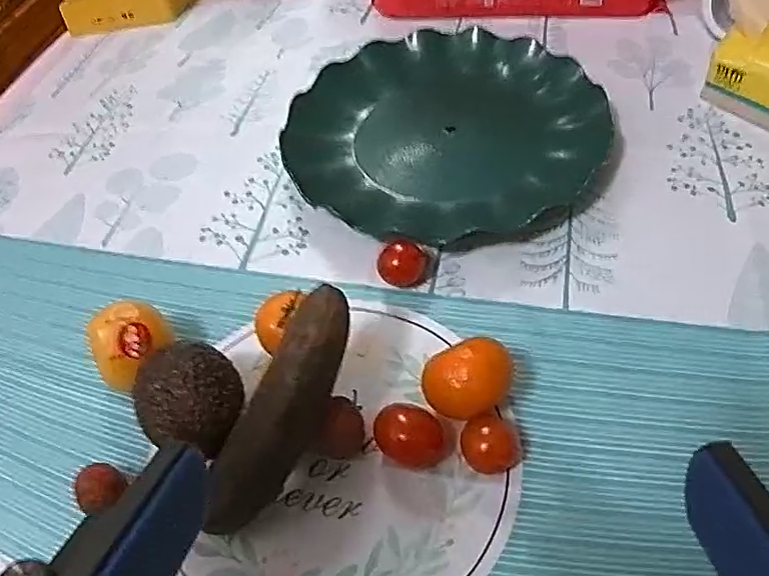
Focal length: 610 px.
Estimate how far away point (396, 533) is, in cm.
27.9
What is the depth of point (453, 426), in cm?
31.1
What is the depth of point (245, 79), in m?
0.531
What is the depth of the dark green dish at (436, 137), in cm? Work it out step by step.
Actual span: about 24.1 cm
Opposite edges: (283, 162), (609, 106)
Span in pixels = sqrt((609 - 283)^2 + (162 - 106)^2) = 331 px
Depth = focal length * actual span / span in pixels = 610 * 24.1 / 331 = 44.4 cm
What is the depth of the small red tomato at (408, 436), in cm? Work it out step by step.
Actual span: about 3.5 cm
Opposite edges: (373, 436), (445, 436)
Span in pixels = 445 - 373 = 72 px
Depth = focal length * actual span / span in pixels = 610 * 3.5 / 72 = 29.7 cm
